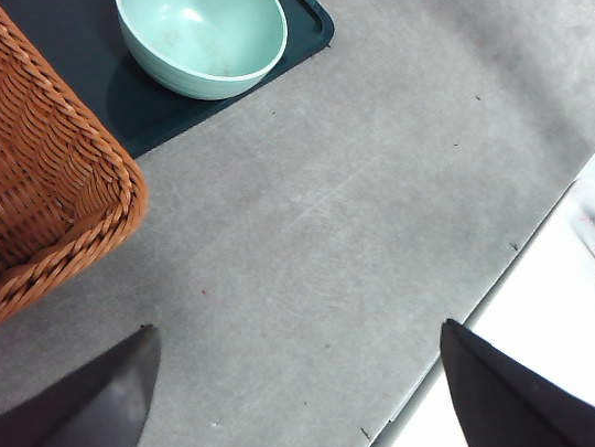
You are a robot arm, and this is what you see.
(1) What is the depth value of point (168, 302)? Measure in cm.
Solution: 32.0
(2) How far back from the lens is point (273, 273)? Measure in cm.
Solution: 35.4
(3) What's the distance from my viewpoint to point (432, 25)? Measure in cm.
Solution: 52.8
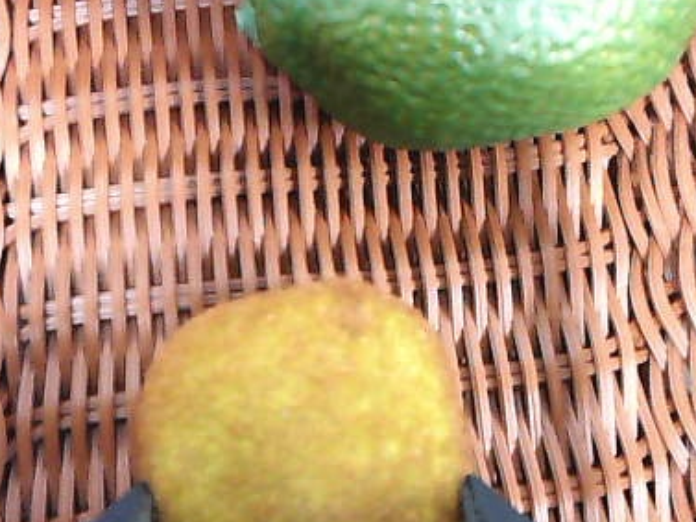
(4) What is the depth value of point (229, 504)? Measure in cm.
Solution: 11.1
(5) How far back from the lens is point (569, 379)? Measure in cm.
Solution: 17.5
(6) What's the distance from my viewpoint to point (340, 310)? Measure in cm.
Solution: 12.4
